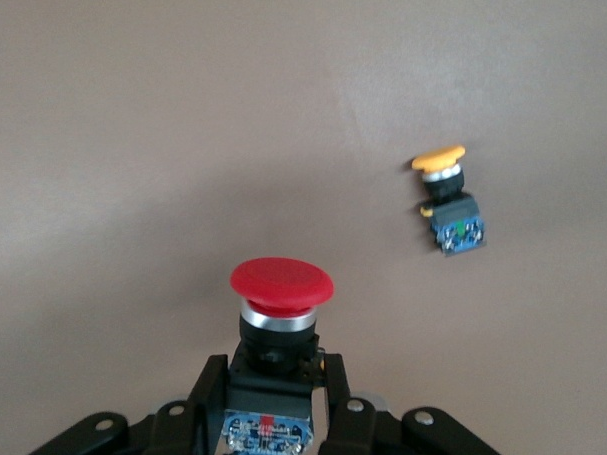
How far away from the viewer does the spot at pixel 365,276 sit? Around 33.2 centimetres
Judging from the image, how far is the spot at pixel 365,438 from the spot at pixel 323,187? Around 23.8 centimetres
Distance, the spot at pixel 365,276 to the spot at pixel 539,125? Around 17.9 centimetres
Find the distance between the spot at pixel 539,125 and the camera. Around 29.7 centimetres
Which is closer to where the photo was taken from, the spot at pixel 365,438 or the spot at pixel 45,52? The spot at pixel 365,438
